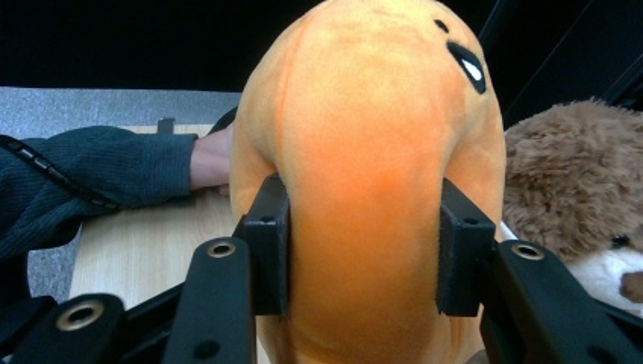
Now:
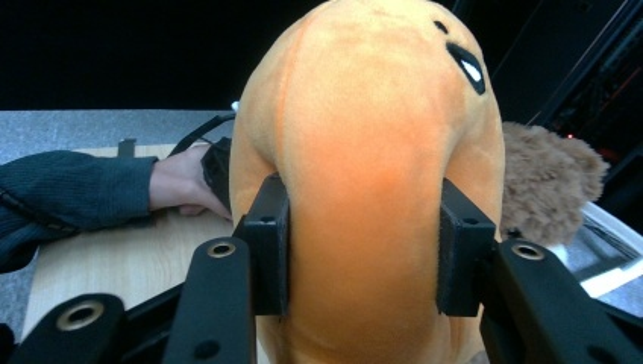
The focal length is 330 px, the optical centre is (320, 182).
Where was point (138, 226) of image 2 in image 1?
[177, 207]
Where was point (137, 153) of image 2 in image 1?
[176, 131]
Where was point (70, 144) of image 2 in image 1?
[110, 123]
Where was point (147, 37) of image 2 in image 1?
[184, 16]
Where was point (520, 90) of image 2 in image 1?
[576, 77]
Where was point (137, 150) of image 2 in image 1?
[176, 128]
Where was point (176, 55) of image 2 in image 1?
[212, 35]
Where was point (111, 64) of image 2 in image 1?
[149, 44]
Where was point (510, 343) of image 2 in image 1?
on the gripper
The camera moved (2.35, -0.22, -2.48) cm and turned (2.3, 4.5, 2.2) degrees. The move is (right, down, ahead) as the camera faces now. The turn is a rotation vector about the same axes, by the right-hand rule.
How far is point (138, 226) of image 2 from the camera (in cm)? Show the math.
In image 1: (177, 207)
Lens distortion: small
Without the rotation = (177, 207) rotated by (-2.3, -4.5, -2.2) degrees = (146, 228)
Shift in x = 146 − 138 = 8 px, too small to triangulate
Depth by eye ≈ 39.0 cm
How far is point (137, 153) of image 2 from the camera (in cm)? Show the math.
In image 1: (176, 131)
Lens distortion: small
Without the rotation = (176, 131) rotated by (-2.3, -4.5, -2.2) degrees = (143, 149)
Shift in x = 143 − 137 = 6 px, too small to triangulate
Depth by eye ≈ 48.3 cm
